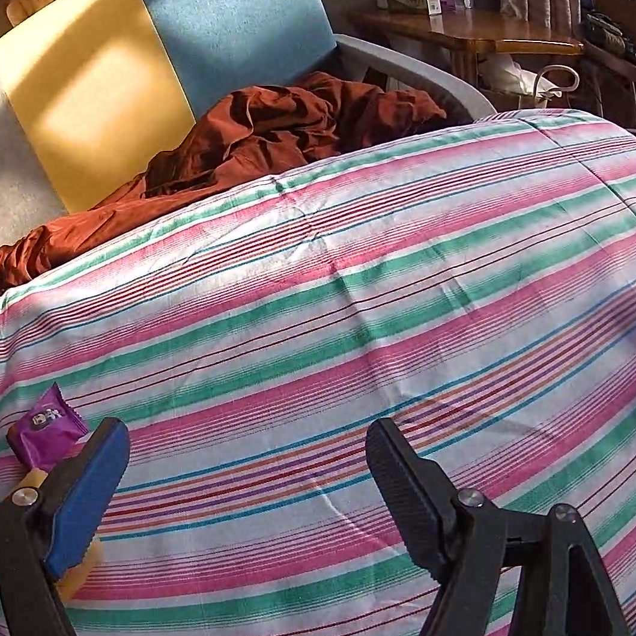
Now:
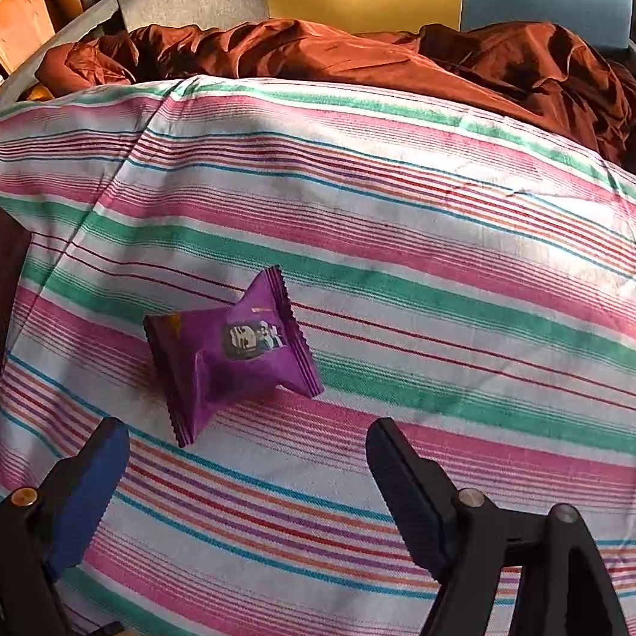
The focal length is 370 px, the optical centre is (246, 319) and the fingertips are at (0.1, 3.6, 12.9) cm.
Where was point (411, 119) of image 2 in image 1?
[121, 254]
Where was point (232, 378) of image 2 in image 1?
[42, 441]
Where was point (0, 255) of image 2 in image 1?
out of view
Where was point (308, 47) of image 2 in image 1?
[55, 241]
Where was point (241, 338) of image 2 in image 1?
[38, 420]
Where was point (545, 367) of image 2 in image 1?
[229, 347]
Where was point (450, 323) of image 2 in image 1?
[155, 362]
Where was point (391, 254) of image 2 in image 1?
[116, 344]
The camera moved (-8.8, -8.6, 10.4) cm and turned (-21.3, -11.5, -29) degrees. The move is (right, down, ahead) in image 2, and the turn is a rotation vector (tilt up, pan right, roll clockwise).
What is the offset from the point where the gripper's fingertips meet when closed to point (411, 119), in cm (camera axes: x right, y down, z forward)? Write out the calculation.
Match in image 1: (121, 254)
Lens distortion: too large to triangulate
Estimated depth ≈ 19.5 cm
Right of the camera ≈ 10.6 cm
Down from the camera ≈ -12.9 cm
From the fingertips = (right, down, depth) − fingertips = (10.6, -12.9, 19.5) − (0.1, 3.6, 12.9) = (10.5, -16.5, 6.6) cm
If I closed now, would that point be between the fingertips? no
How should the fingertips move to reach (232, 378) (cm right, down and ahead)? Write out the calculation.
Match in image 1: (42, 441)
Lens distortion: large, but it mostly cancels out here
Corrected for the turn = (42, 441) rotated by (21.3, 11.5, 29) degrees = (132, 215)
Parallax in y = 215 − 378 = -163 px
Pixels from centre = 215 − 319 = -104 px
Depth = (focal length × move down − pixels from centre × move ahead) / parallax = (370 × (-8.6) − (-104) × 10.4) / (-163) = (-3182 − (-1081.6)) / (-163) = -2100.4 / (-163) = 12.9 cm
Right of the camera = (x − centre x) × depth / focal length = (232 − 246) × 12.9 / 370 = -0.5 cm
Down from the camera = (y − centre y) × depth / focal length = (378 − 319) × 12.9 / 370 = 2.1 cm
From the fingertips = (right, down, depth) − fingertips = (-0.5, 2.1, 12.9) − (0.1, 3.6, 12.9) = (-0.6, -1.5, 0.0) cm
If I closed now, would that point be between the fingertips? maybe
